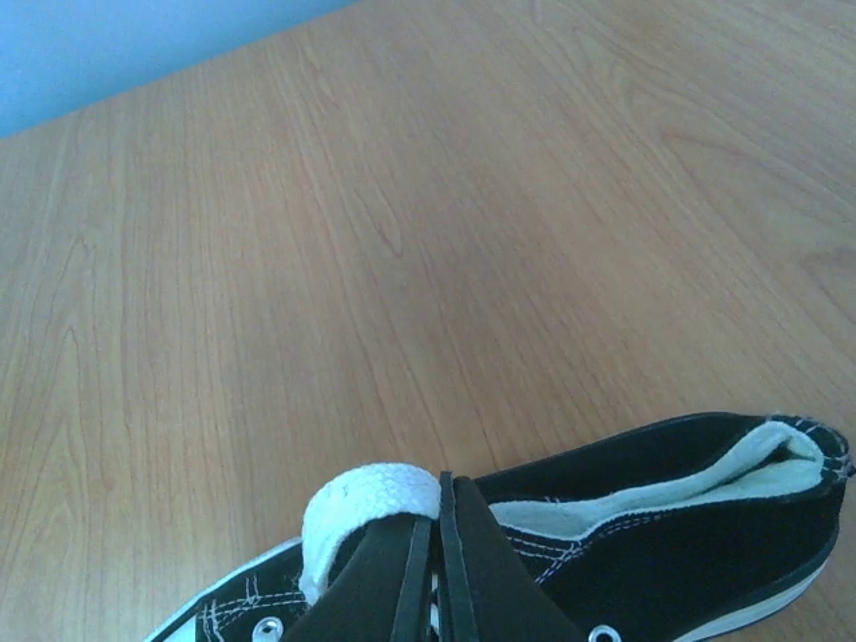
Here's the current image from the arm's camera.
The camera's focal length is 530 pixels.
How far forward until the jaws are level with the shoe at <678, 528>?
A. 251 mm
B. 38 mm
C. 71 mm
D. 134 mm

B

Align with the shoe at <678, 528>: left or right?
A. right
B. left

A

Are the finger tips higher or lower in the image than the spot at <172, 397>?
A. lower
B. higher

A

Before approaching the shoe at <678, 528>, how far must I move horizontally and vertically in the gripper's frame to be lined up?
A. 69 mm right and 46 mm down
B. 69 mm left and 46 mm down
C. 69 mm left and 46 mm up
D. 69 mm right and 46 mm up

A

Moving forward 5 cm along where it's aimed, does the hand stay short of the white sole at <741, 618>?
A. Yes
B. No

B

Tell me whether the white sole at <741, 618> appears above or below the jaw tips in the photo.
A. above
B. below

B

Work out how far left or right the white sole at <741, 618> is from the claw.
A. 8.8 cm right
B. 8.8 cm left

A

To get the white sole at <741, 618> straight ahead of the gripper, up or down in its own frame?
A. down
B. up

A

